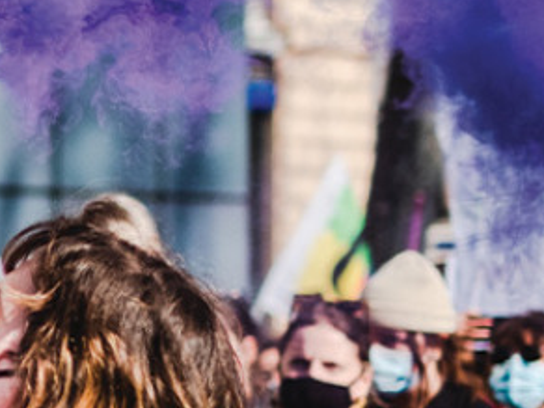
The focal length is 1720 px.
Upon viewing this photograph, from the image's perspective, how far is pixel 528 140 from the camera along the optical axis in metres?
3.73

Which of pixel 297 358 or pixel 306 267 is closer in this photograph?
pixel 297 358

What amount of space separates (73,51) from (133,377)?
1447 millimetres

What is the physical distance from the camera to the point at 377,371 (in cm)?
458

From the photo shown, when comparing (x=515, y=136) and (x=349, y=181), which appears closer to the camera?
(x=515, y=136)

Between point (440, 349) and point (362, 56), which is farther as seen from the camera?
point (440, 349)

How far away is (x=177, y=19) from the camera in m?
3.36

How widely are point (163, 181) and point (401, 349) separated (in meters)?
8.50

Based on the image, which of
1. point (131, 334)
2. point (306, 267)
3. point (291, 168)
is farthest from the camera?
point (291, 168)

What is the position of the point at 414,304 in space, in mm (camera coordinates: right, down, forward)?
(384, 272, 4694)

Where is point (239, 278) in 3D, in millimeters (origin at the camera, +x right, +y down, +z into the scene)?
(-227, 518, 11964)

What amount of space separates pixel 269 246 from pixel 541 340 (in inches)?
289

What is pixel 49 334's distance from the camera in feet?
6.05

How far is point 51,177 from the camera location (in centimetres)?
1313

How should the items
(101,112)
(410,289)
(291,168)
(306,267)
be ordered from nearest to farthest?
(101,112), (410,289), (306,267), (291,168)

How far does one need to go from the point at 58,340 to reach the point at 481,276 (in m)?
2.51

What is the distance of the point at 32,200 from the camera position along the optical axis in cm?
1283

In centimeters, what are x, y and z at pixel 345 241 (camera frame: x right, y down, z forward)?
(32, 16, 761)

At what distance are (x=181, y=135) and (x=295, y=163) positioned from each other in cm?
1037

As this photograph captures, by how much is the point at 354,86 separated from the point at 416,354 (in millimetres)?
805

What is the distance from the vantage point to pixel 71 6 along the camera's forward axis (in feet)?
10.3

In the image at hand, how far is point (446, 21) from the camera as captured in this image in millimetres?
3629

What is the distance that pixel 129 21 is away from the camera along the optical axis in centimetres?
326
